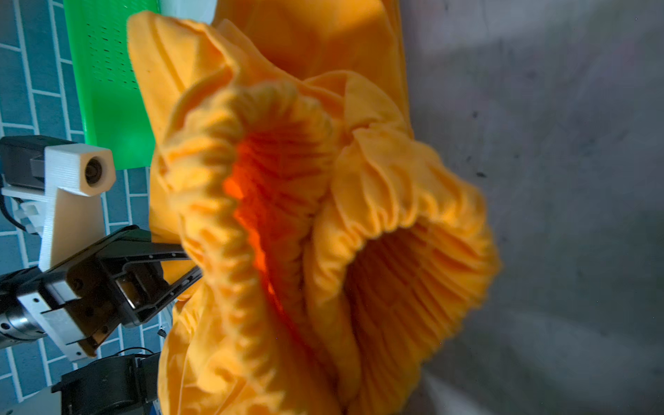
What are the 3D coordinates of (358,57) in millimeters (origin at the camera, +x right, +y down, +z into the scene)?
(9, -49, 84)

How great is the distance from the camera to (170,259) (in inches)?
7.39

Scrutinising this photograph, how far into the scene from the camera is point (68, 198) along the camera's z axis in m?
0.167

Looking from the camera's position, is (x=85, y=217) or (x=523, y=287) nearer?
(x=523, y=287)

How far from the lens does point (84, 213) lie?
6.88 inches

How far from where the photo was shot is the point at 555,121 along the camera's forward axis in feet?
0.208

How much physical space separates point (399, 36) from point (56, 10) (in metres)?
0.718

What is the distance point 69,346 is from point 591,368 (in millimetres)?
280

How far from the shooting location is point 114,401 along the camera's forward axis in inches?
12.66

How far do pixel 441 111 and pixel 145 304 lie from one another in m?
0.238

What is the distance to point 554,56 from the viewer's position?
63 mm

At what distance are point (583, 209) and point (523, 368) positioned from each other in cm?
4.9

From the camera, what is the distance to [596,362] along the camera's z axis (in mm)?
60

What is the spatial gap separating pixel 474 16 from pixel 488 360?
0.107 meters

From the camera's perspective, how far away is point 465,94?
3.10 inches

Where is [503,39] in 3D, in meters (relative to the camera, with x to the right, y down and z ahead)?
(0.051, -0.047, 0.071)

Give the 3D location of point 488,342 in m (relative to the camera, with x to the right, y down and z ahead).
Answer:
(0.054, 0.044, 0.079)

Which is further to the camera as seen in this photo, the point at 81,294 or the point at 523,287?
the point at 81,294

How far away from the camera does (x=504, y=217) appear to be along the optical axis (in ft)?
0.241

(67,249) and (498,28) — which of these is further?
(67,249)
